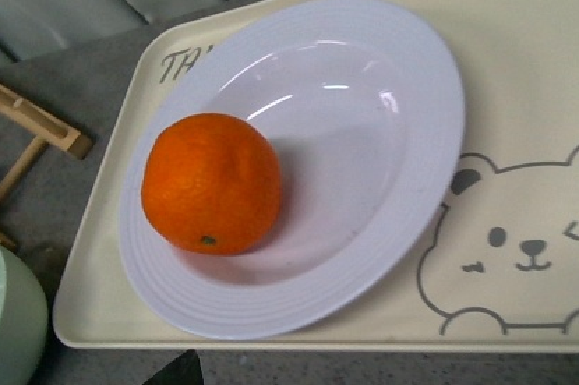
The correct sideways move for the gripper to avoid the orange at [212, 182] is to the right.
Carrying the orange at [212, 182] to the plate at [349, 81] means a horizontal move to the right in the frame.
